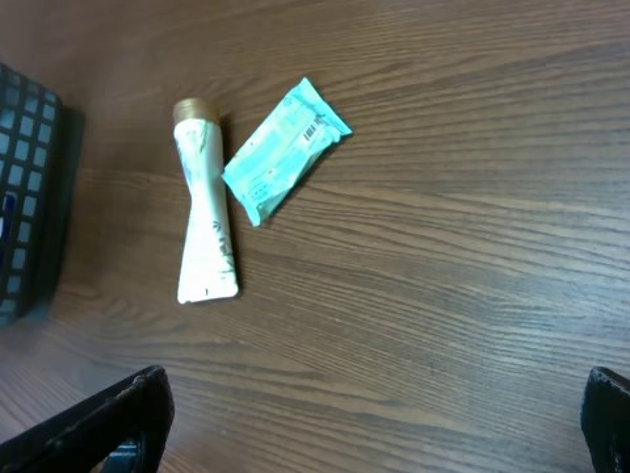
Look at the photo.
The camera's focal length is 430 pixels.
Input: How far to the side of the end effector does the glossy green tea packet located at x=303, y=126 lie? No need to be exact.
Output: Left: 7 centimeters
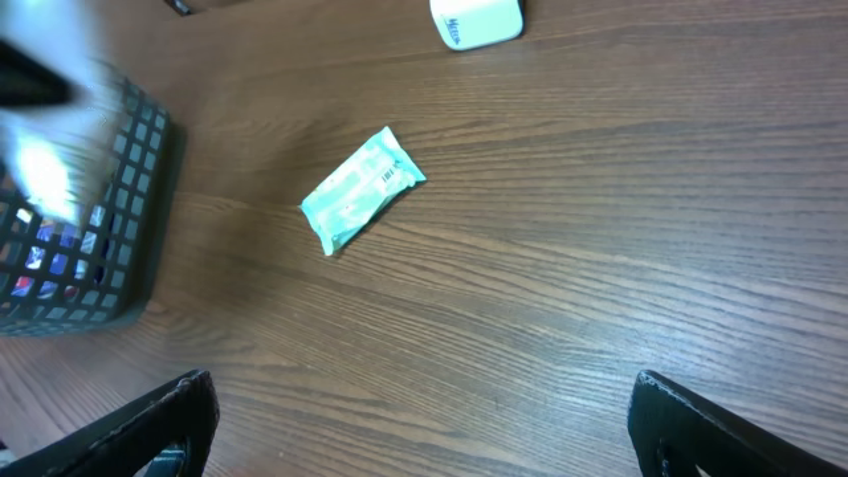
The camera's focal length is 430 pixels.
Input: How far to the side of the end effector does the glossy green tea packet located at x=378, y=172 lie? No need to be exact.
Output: Left: 5 centimeters
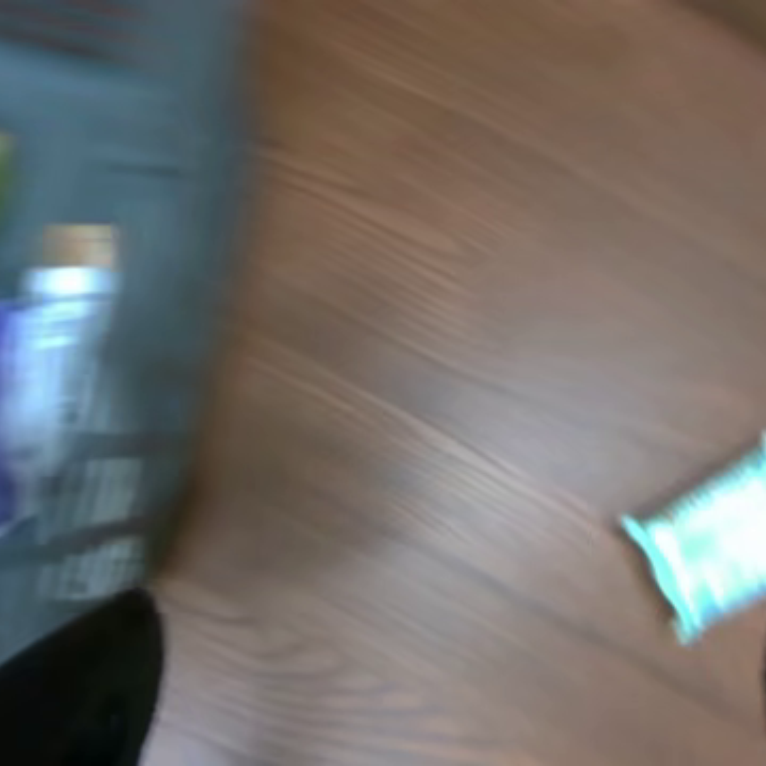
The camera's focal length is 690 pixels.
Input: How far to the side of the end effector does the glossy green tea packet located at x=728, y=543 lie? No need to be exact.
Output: Right: 19 centimeters
